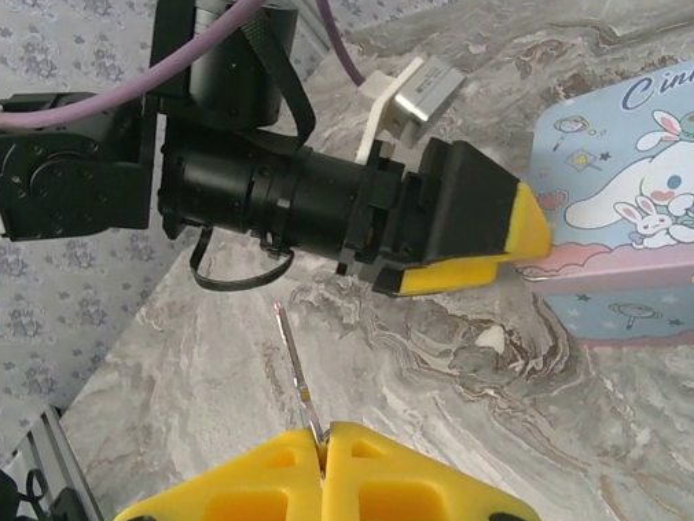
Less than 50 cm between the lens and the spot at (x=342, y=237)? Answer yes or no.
Yes.
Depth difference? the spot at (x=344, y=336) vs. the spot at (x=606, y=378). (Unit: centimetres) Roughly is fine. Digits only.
15
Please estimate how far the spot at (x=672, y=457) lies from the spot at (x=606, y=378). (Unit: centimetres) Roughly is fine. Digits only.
5
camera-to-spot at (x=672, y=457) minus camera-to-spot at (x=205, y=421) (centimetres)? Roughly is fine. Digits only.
-23
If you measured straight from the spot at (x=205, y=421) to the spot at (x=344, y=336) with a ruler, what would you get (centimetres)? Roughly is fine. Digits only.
16
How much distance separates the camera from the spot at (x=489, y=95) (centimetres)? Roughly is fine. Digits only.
51
